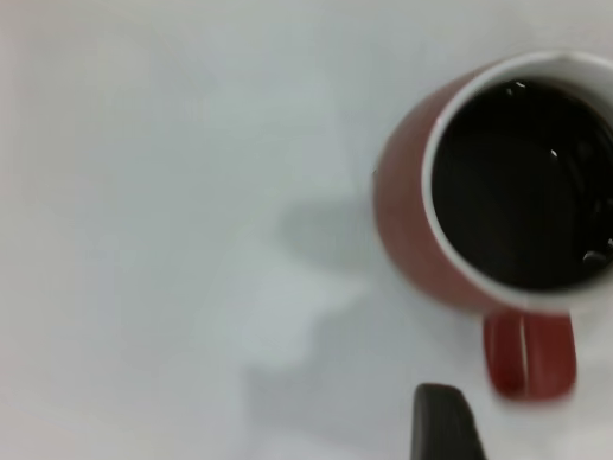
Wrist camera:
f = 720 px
> In this picture, how far from the camera is pixel 428,69? [m]
The depth is 0.304 meters.
> Find the depth of pixel 435,64. [m]
About 0.304 meters.
> I'd like to know the distance between pixel 132,455 and pixel 481,413. [m]
Straight line: 0.149 meters.
> Less than 0.45 meters between the lens and pixel 265,393?
yep
> depth from camera for pixel 481,413
[m]
Roughly 0.309 meters.
> If I'm looking through this camera, how far away is pixel 132,455? [m]
The camera is 0.303 meters from pixel 132,455.
> Need depth of pixel 566,90 from the camera. [m]
It's about 0.274 meters away.
> What's the range from the camera to pixel 543,197? [m]
Roughly 0.300 meters from the viewpoint.
